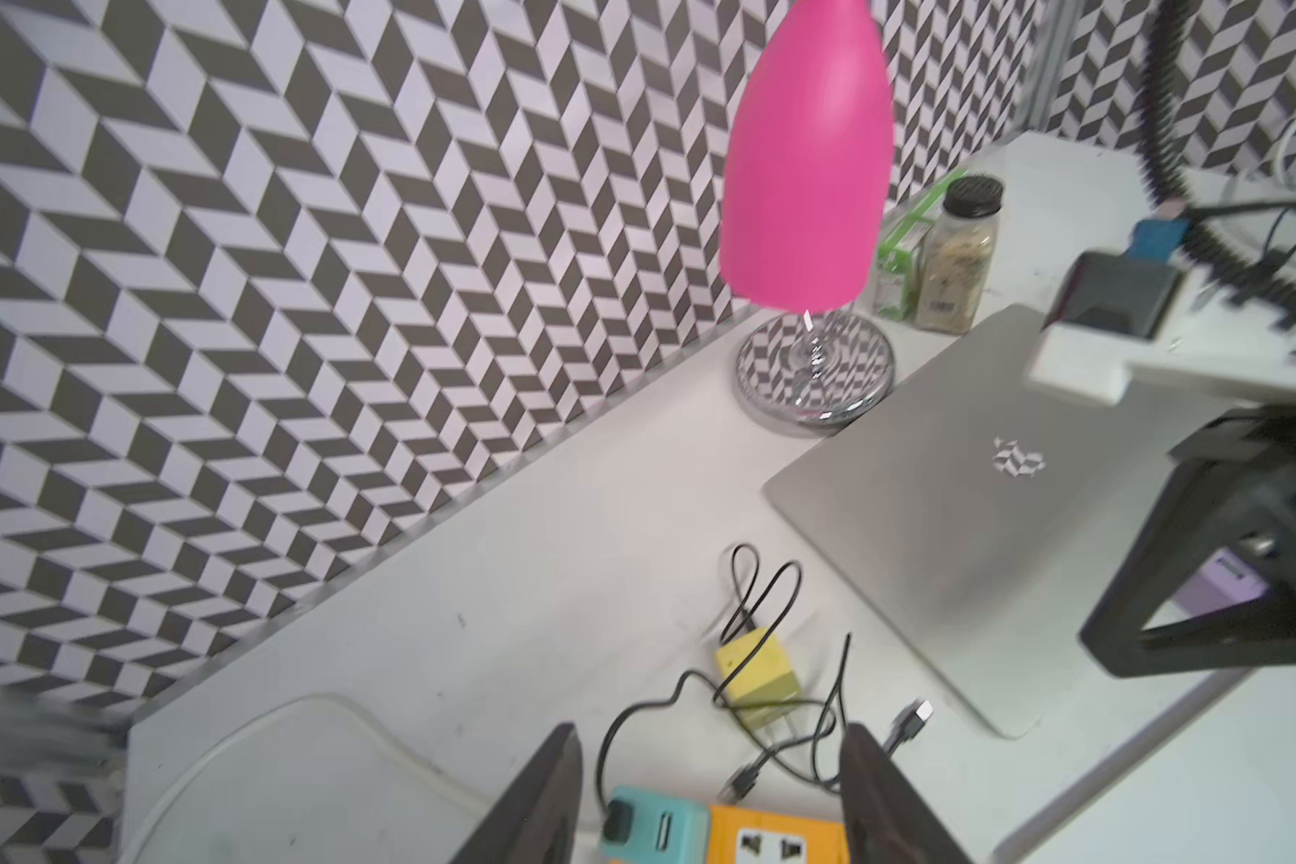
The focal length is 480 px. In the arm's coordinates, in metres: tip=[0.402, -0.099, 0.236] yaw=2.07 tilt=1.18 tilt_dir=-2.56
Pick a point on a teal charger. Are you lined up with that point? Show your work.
Teal charger: at (654, 826)
Going straight down, the gripper lands at: (754, 822)
Error right in the image ≈ -0.043 m
Error up in the image ≈ -0.004 m
Image right, in the arm's axes = (cos(yaw), sin(yaw)) = (cos(2.07), sin(2.07)) = (-0.479, 0.878)
Image up, in the arm's axes = (-sin(yaw), cos(yaw)) = (-0.878, -0.479)
Move = error right × image right + error up × image up = -0.043 × (-0.479, 0.878) + (-0.004) × (-0.878, -0.479) = (0.024, -0.036) m
Goal = tip + move = (0.402, -0.099) + (0.024, -0.036) = (0.426, -0.135) m
Length of the move = √(0.024² + (-0.036)²) = 0.043 m
Lined up (within 0.02 m)? 0.043 ≥ 0.02, so no
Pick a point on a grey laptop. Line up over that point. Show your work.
Grey laptop: at (975, 499)
Going straight down, the gripper lands at: (754, 822)
Error right in the image ≈ 0.166 m
Error up in the image ≈ 0.165 m
Image right, in the arm's axes = (cos(yaw), sin(yaw)) = (cos(2.07), sin(2.07)) = (-0.479, 0.878)
Image up, in the arm's axes = (-sin(yaw), cos(yaw)) = (-0.878, -0.479)
Move = error right × image right + error up × image up = 0.166 × (-0.479, 0.878) + 0.165 × (-0.878, -0.479) = (-0.224, 0.067) m
Goal = tip + move = (0.402, -0.099) + (-0.224, 0.067) = (0.178, -0.032) m
Length of the move = √((-0.224)² + 0.067²) = 0.234 m
Lined up before the move (within 0.02 m)? 0.234 ≥ 0.02, so no
